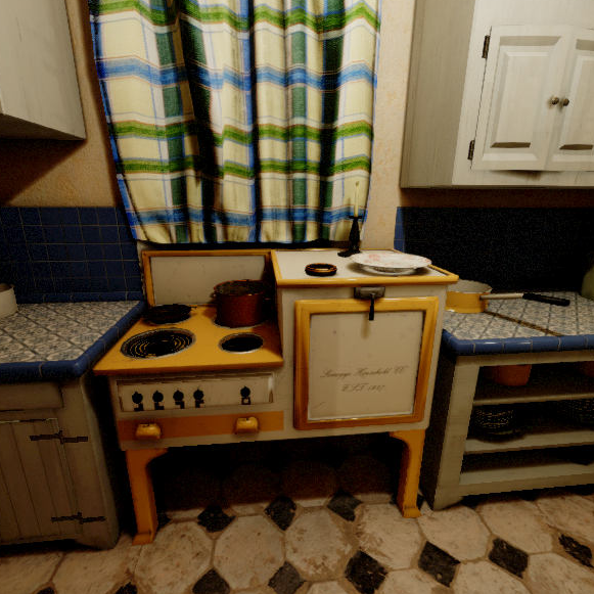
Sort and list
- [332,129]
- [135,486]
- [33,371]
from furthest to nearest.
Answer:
[332,129]
[135,486]
[33,371]

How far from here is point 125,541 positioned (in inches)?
51.9

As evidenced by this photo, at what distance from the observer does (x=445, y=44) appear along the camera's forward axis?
1.19 m

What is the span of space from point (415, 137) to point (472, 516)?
5.47 feet

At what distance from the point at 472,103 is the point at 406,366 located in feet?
3.09

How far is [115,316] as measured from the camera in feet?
4.60

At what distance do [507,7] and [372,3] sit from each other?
528 millimetres

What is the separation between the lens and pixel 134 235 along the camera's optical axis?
1.50 m

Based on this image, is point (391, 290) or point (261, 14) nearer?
point (391, 290)

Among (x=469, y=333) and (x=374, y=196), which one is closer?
(x=469, y=333)

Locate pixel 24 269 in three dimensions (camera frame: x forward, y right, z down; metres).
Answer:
(1.53, -1.29, -0.13)

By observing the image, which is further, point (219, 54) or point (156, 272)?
point (156, 272)

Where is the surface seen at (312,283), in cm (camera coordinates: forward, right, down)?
(105, 5, -4)

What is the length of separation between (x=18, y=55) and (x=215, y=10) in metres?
0.70

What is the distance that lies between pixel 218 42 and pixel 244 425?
1476 millimetres

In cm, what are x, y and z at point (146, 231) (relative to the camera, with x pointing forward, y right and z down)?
(150, -69, -30)

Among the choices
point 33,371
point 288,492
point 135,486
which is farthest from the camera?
point 288,492

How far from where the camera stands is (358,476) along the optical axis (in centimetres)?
162

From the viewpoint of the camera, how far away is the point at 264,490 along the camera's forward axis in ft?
5.07

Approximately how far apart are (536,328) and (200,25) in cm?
179

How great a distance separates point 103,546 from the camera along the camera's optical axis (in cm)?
128

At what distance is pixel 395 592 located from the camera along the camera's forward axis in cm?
117

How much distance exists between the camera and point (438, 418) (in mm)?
1375
